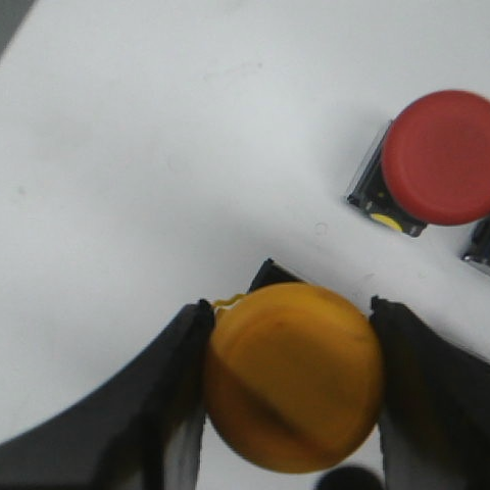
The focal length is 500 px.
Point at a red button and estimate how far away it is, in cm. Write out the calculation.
Location: (450, 147)
Opposite edges: (449, 91), (449, 224)
Apparent size = 224 − 91 = 133 px
Physical size ≈ 3.8 cm
Depth = focal length × physical size / apparent size = 500 × 3.8 / 133 = 14.3 cm
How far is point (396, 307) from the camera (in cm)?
11.8
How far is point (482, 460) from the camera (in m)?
0.067
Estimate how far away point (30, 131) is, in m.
0.212
